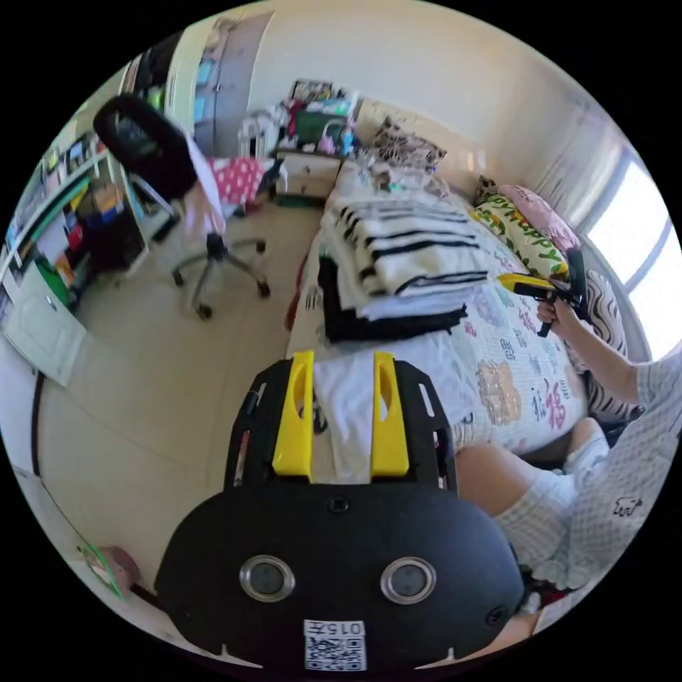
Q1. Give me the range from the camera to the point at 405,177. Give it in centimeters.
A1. 111.6 cm.

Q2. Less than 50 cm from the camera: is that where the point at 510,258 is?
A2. No.

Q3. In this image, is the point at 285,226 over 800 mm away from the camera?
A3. Yes.

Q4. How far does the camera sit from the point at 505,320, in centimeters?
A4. 55.1 cm.

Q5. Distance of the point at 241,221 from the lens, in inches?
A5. 47.0 in.

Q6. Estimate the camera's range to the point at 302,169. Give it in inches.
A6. 48.4 in.

